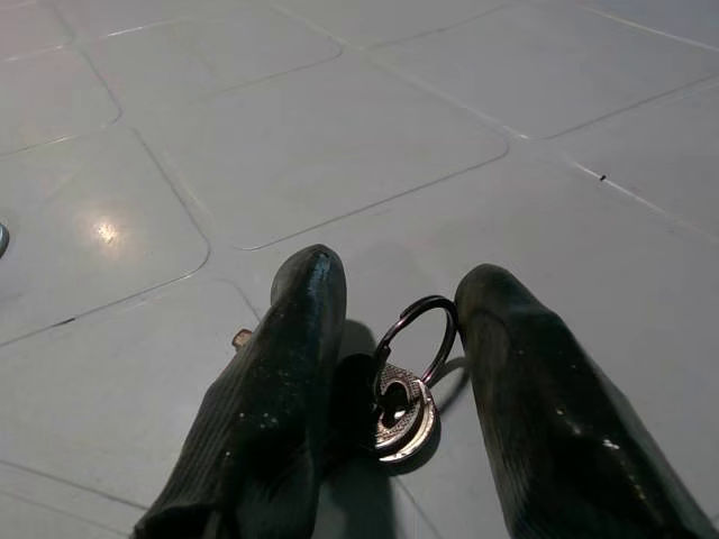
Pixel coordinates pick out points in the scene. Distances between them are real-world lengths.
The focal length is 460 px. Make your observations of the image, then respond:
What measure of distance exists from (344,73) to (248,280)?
119 millimetres

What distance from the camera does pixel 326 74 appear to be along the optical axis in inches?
7.87

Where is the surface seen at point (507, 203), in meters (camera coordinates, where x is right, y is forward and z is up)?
(0.044, 0.137, 0.019)

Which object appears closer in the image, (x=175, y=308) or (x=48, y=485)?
(x=48, y=485)

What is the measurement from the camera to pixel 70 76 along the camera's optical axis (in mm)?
218

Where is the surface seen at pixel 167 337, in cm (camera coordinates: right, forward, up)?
(-4.8, 11.3, -1.8)

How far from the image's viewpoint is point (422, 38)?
8.53 inches

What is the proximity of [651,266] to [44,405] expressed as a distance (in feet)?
0.494

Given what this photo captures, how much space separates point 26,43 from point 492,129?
258 mm

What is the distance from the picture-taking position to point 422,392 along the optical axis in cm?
9.6

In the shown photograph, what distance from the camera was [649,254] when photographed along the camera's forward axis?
4.72 inches

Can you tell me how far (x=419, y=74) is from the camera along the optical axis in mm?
194

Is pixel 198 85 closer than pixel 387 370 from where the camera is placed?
No

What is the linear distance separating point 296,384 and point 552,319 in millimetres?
45

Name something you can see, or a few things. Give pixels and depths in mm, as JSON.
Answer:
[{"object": "keys", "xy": [402, 407], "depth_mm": 96}]

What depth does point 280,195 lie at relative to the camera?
5.79 inches

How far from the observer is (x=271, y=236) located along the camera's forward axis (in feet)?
0.443

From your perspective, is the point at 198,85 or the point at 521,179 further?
the point at 198,85
